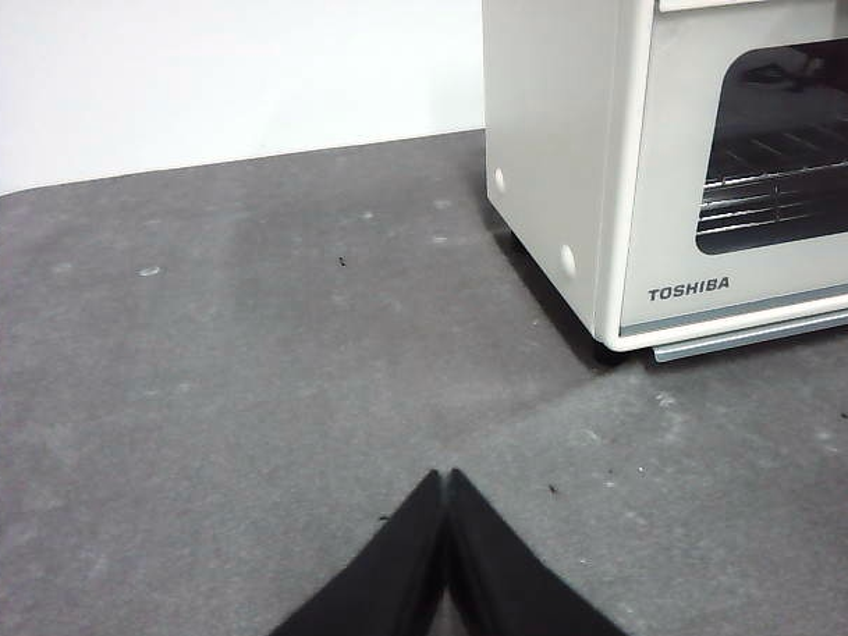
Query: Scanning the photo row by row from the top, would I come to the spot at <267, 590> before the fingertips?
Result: No.
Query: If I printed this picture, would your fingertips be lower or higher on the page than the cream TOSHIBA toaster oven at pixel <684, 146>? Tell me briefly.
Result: The fingertips are lower in the picture.
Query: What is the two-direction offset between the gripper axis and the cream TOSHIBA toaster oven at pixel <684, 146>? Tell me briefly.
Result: Move 0.095 m to the right and 0.052 m up.
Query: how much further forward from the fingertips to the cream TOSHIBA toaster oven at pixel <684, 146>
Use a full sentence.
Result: The fingertips would draw even with the cream TOSHIBA toaster oven at pixel <684, 146> after a forward move of 0.161 m.
